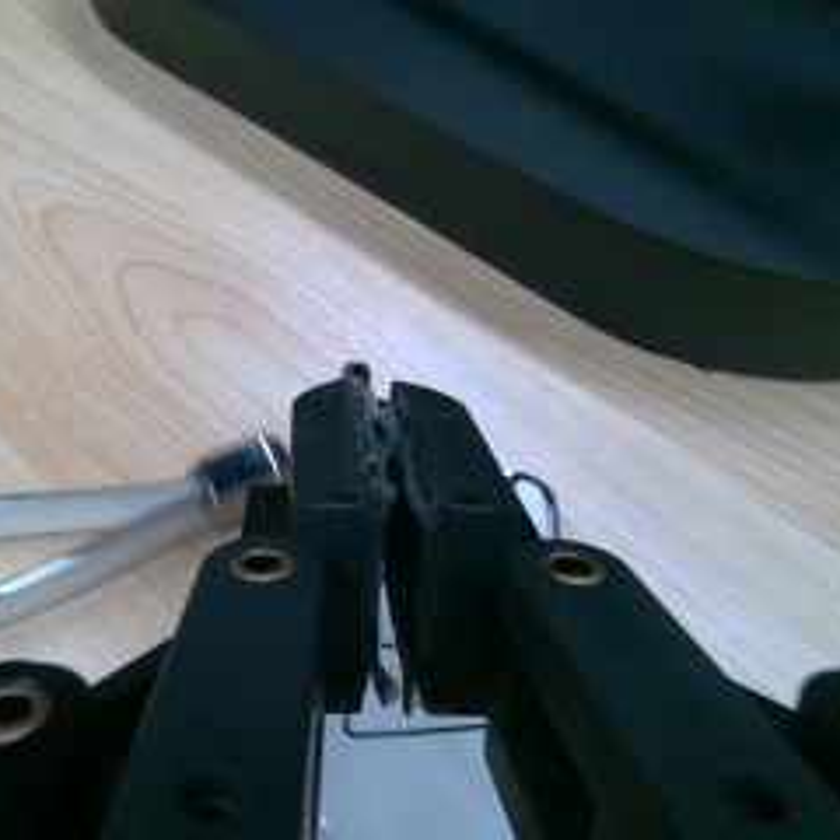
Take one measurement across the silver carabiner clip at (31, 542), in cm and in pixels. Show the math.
Physical size ~ 2.2 cm
Endpoints: (22, 496), (45, 605)
Size in the image = sqrt((45 - 22)**2 + (605 - 496)**2) = 111 px
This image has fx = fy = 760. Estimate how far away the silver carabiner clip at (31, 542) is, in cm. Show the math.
Distance = focal length * physical size / size in the image = 760 * 2.2 / 111 = 15.1 cm
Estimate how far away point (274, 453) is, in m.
0.14
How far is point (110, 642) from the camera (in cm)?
13.6
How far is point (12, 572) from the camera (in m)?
0.14
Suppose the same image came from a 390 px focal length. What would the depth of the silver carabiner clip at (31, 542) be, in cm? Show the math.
Distance = focal length * physical size / size in the image = 390 * 2.2 / 111 = 7.7 cm
